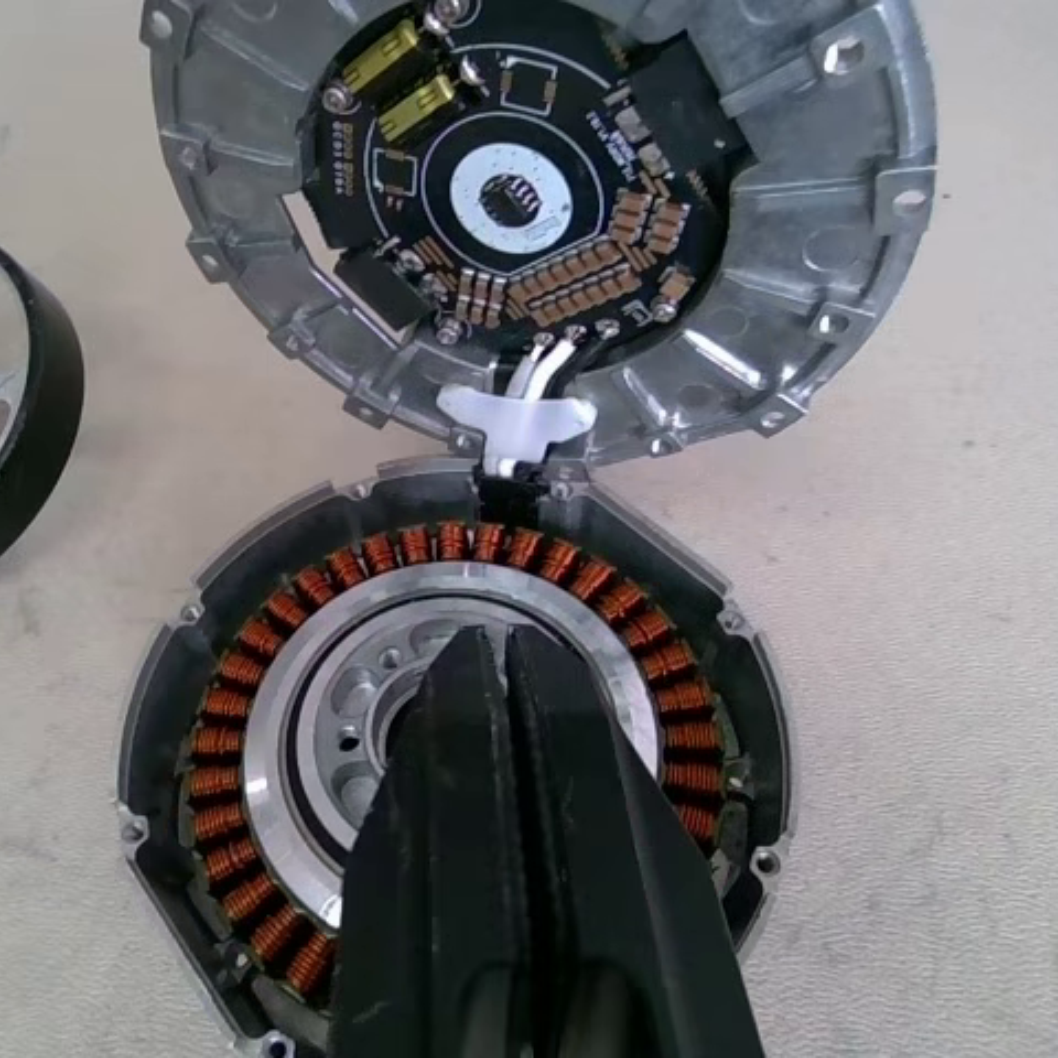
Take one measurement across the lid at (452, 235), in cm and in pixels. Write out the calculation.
Real span ≈ 9.0 cm
Edge pixels: (192, 235), (920, 235)
Span in pixels = 920 - 192 = 728 px
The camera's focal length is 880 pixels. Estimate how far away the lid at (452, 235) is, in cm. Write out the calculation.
Distance from the camera = focal length · real span / span in pixels = 880 · 9.0 / 728 = 10.9 cm
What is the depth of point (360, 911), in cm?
6.3
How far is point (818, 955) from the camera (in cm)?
12.5
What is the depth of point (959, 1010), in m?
0.119
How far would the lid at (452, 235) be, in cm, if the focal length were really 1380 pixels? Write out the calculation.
Distance from the camera = focal length · real span / span in pixels = 1380 · 9.0 / 728 = 17.1 cm
